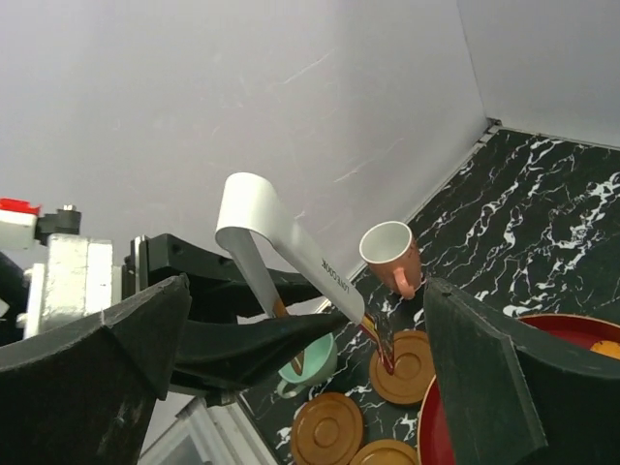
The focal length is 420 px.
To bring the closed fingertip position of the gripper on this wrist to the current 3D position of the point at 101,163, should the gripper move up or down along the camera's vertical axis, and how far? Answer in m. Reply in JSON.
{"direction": "up", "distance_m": 0.102}

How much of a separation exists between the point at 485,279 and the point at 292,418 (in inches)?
13.88

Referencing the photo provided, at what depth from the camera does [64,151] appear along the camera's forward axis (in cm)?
48.9

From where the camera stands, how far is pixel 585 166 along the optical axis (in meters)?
0.669

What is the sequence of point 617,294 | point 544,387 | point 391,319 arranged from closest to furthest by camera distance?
point 544,387
point 617,294
point 391,319

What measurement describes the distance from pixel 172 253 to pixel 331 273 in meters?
0.088

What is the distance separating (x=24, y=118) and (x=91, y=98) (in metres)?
0.070

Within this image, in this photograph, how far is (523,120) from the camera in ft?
2.609

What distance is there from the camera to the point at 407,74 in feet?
2.369

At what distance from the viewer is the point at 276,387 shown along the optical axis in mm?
661

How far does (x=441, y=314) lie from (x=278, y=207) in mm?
75

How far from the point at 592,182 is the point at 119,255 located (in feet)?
2.323

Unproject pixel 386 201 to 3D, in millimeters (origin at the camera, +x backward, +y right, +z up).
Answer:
(-799, 146, 58)

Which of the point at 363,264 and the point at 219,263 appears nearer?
the point at 219,263

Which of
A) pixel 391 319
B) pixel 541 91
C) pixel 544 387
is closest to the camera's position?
pixel 544 387

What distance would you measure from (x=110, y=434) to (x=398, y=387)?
1.689 ft

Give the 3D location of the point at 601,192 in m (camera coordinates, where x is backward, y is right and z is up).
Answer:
(-0.622, 0.446, 0.062)

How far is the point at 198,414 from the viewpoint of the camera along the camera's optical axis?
703 mm

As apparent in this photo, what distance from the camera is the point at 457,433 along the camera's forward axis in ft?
0.366

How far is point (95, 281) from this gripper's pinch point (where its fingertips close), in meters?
0.084

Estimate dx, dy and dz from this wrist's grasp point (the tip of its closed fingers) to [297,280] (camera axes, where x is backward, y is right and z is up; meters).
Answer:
(-0.117, -0.005, -0.011)

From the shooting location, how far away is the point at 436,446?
0.491m

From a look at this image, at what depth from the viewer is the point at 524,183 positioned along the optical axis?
27.77 inches

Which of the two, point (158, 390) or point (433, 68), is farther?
point (433, 68)

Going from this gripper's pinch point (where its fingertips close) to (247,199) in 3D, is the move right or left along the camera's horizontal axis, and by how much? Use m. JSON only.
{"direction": "left", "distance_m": 0.021}

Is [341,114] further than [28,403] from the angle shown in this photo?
Yes

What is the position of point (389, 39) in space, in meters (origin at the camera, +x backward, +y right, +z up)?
(-0.677, 0.130, 0.313)
